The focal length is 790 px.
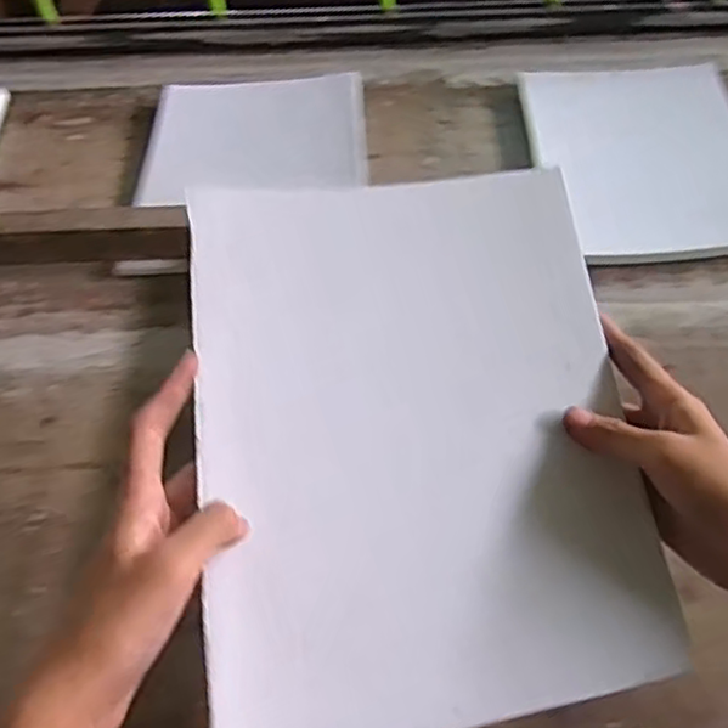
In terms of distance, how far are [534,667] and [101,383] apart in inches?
16.14

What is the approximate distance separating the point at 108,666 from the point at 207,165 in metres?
0.54

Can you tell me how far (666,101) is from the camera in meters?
0.77

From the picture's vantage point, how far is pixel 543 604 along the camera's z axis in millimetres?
368

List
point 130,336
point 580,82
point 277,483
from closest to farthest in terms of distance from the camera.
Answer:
1. point 277,483
2. point 130,336
3. point 580,82

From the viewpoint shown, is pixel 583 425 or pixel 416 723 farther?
pixel 583 425

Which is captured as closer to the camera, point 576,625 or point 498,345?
point 576,625

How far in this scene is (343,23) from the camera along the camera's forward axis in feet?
2.88

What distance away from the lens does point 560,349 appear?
0.41 m

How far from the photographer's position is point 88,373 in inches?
25.09

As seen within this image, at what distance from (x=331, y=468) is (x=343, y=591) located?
56 millimetres

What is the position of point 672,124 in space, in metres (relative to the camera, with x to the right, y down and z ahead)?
(0.303, -0.235, 0.750)

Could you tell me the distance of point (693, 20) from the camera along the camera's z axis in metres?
0.84

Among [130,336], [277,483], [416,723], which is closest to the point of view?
[416,723]

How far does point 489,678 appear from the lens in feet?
1.16

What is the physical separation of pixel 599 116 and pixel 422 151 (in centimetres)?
18.1

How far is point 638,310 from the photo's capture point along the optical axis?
0.65 meters

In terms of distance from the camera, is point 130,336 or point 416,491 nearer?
point 416,491

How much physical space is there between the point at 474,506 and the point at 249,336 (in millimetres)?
136

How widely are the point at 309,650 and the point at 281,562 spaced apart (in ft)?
0.13

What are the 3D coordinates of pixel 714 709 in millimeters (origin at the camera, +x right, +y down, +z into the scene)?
(208, 204, 469)

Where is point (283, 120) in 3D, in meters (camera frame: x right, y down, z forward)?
(-0.079, -0.243, 0.788)

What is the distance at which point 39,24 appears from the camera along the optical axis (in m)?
0.89
